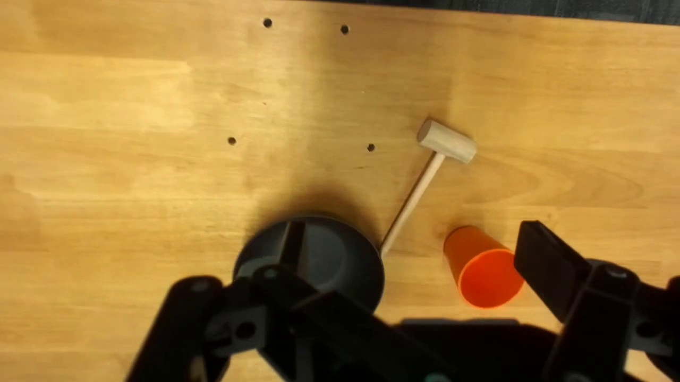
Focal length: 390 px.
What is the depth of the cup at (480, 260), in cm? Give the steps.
Physical size ~ 10.0 cm
Edge pixels: (467, 226), (499, 306)
Apparent size = sqrt((499 - 467)**2 + (306 - 226)**2) = 86 px
Distance from the camera = focal length * physical size / apparent size = 390 * 10.0 / 86 = 45.3 cm
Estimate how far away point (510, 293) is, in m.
0.455
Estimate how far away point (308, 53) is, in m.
0.419
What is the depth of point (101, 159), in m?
0.442
